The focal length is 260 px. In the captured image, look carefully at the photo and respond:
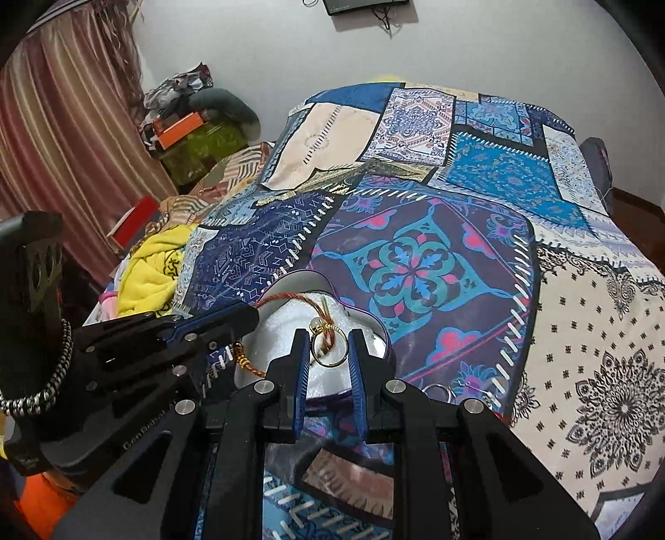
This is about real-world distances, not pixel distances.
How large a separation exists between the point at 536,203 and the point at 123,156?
6.717 ft

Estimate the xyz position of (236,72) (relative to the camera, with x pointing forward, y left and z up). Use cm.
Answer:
(118.1, 55.6, 128.6)

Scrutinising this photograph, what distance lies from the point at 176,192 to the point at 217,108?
0.687 m

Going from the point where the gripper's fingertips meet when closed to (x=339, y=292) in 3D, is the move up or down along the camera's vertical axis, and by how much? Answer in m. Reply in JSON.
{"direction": "up", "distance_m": 0.022}

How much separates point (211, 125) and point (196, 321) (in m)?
1.618

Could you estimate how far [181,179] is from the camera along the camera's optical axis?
148.1 cm

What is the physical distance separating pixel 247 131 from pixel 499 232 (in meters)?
1.812

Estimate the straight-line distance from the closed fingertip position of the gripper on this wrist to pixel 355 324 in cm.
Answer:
3.9

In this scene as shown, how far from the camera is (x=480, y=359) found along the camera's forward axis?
0.146 metres

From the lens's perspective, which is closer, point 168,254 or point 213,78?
point 168,254

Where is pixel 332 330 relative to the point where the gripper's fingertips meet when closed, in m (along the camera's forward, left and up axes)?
(0.032, -0.004, 0.001)

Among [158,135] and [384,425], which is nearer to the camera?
[384,425]

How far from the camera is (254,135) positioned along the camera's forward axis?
1.566 meters

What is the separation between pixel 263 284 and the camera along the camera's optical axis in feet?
0.763

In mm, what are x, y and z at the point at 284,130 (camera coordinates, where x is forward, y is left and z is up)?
(554, 98, 354)

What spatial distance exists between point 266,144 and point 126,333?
37.95 inches

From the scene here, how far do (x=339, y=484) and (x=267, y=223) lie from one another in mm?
252

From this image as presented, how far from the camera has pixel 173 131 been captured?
3.673 feet

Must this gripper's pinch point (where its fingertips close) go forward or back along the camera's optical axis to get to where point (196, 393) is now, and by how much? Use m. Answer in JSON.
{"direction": "back", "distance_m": 0.036}

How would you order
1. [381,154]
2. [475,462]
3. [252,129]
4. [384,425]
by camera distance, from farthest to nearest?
[252,129]
[381,154]
[384,425]
[475,462]

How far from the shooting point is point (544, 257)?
160 millimetres

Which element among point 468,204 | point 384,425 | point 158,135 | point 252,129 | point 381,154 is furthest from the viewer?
point 252,129

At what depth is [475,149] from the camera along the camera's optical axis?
0.399 metres

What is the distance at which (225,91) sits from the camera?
1.186 meters

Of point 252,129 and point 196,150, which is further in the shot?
point 252,129

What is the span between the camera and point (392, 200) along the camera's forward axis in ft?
0.802

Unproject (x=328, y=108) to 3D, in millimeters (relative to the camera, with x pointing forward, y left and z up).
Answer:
(530, -9, 404)
